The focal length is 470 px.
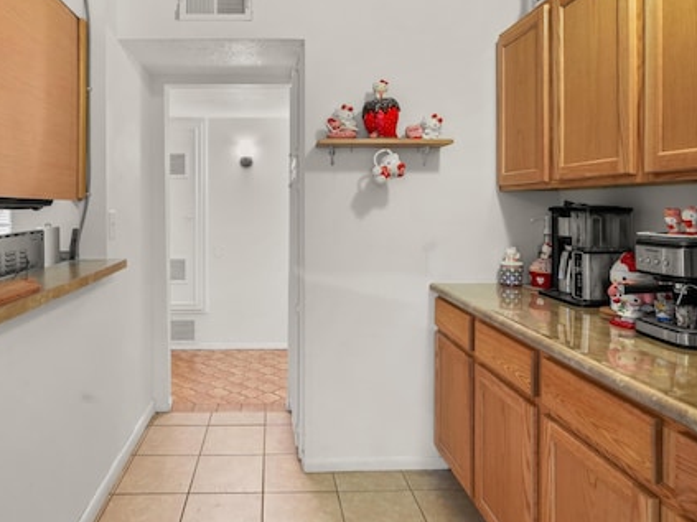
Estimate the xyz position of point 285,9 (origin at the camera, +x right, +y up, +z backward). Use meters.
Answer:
(-0.31, 1.24, -2.21)

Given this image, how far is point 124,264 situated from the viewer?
2059mm

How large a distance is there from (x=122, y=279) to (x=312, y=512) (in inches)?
55.3

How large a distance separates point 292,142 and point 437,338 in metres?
1.31

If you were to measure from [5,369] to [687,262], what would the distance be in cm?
189

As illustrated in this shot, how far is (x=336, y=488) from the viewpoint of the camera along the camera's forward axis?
2299 mm

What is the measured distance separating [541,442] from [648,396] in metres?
0.54

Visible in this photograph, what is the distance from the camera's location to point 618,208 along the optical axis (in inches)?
79.2

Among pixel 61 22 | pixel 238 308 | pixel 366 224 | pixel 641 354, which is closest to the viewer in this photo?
pixel 641 354

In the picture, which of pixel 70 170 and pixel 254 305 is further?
pixel 254 305

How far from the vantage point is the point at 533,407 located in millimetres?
1605

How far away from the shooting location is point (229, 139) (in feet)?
13.6

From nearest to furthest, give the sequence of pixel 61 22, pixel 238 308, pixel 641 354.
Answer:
pixel 641 354 < pixel 61 22 < pixel 238 308

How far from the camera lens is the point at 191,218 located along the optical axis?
4.13m

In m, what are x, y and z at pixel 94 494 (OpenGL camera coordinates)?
(-1.06, -0.97, -1.90)

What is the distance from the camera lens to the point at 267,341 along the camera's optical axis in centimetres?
441

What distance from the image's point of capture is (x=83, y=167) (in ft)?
6.44

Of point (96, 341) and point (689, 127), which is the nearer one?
point (689, 127)

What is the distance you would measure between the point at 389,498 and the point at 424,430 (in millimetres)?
381

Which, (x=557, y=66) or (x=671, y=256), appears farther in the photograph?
(x=557, y=66)

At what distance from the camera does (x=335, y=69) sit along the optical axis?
7.45 ft

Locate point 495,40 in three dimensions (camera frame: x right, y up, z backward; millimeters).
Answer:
(705, 1094, -2385)

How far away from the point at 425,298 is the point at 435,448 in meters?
0.74
